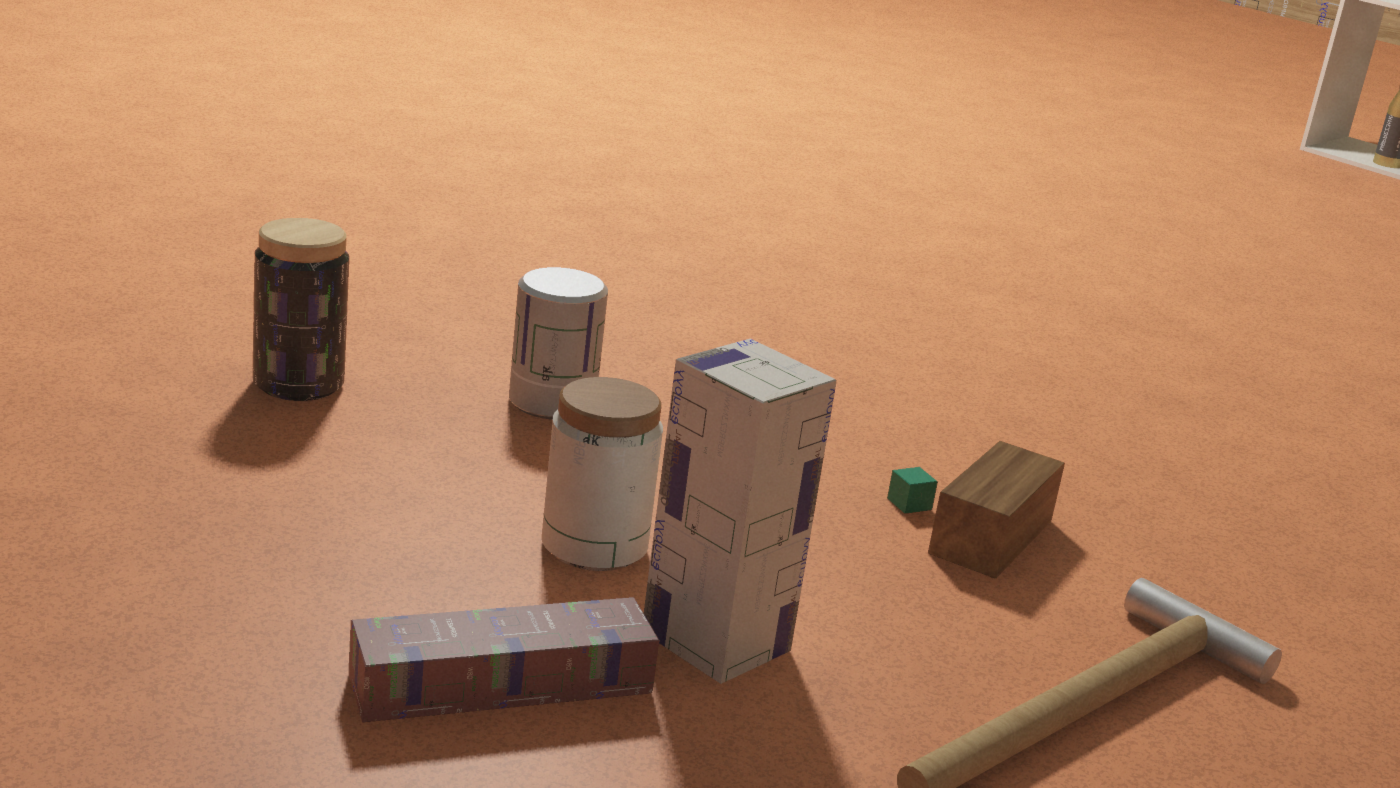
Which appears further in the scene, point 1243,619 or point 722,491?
point 1243,619

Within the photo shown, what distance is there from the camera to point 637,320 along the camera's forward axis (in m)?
1.626

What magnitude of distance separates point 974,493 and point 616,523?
275 millimetres

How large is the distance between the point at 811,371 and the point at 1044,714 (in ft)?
0.842

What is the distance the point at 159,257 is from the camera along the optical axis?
5.324 feet

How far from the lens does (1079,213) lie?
215.3 centimetres

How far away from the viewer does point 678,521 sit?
3.496 feet

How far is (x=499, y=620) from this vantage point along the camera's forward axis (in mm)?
1033

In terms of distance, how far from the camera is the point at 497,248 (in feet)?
5.787

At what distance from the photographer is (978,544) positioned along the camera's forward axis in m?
1.240

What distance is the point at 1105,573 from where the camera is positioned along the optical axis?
127.1 cm

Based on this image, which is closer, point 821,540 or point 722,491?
point 722,491

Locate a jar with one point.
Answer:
(602, 473)

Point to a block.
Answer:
[912, 490]

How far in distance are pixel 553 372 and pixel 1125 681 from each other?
1.727 feet

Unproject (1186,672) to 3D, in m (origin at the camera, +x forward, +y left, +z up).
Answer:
(1.154, -0.333, -0.191)

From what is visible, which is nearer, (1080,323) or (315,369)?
(315,369)

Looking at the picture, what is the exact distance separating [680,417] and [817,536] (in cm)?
26.3

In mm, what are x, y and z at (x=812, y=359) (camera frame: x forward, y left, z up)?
(1590, -106, 33)
